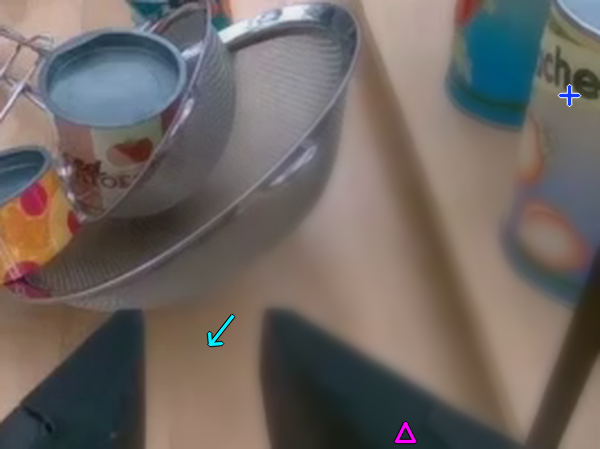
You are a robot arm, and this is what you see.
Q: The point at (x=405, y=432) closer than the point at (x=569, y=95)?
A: yes
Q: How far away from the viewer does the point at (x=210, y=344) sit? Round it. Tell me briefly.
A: About 31 cm.
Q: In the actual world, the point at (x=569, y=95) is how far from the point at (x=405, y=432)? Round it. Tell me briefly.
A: roughly 16 cm
